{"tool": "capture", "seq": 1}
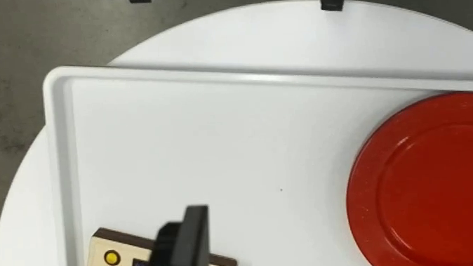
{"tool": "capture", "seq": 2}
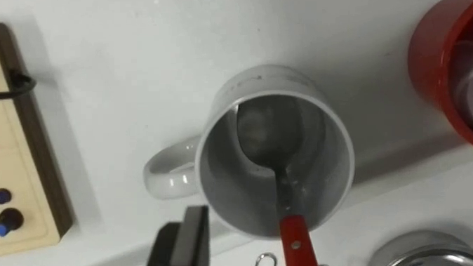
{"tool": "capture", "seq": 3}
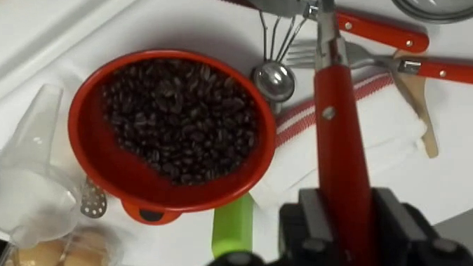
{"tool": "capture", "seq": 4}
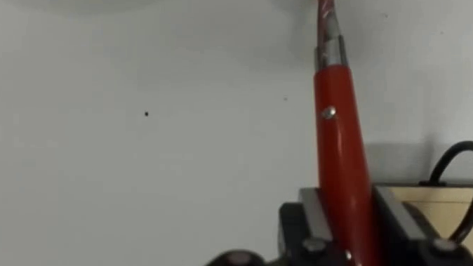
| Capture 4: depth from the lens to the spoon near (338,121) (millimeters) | 164 |
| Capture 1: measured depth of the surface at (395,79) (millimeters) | 593 |
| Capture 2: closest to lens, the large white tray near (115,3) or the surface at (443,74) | surface at (443,74) |
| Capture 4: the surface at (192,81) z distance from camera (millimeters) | 279 |
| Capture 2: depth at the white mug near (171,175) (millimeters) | 275 |
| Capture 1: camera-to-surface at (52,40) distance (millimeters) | 1537 |
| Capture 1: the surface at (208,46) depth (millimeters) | 633 |
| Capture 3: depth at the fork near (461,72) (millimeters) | 414 |
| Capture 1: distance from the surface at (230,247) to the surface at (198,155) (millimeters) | 134 |
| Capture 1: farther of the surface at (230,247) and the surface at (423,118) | surface at (230,247) |
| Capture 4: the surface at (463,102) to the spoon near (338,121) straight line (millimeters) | 131 |
